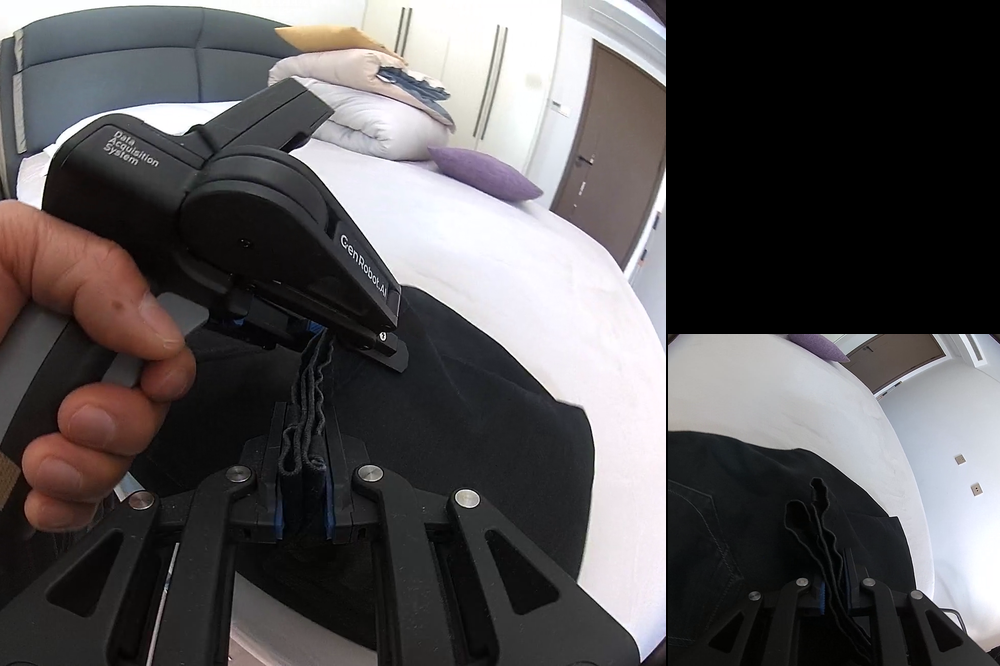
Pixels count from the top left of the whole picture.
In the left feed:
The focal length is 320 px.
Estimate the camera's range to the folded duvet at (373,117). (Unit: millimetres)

Roughly 853 millimetres.

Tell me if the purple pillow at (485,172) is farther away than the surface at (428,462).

yes

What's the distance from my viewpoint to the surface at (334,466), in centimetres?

It's roughly 7.8 centimetres from the lens.

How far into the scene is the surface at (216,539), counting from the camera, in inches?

The camera is 1.9 inches from the surface at (216,539).

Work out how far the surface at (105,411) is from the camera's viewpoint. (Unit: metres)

I'd estimate 0.066 metres.

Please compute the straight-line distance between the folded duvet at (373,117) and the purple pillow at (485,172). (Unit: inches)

Somewhere around 16.3 inches.

